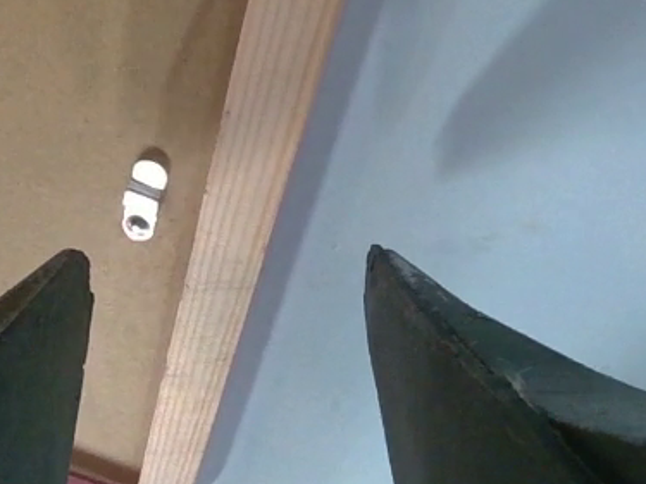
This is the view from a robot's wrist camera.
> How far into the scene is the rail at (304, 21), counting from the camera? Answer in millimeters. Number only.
120
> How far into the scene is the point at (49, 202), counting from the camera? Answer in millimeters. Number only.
167
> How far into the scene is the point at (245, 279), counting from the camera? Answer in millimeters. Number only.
155
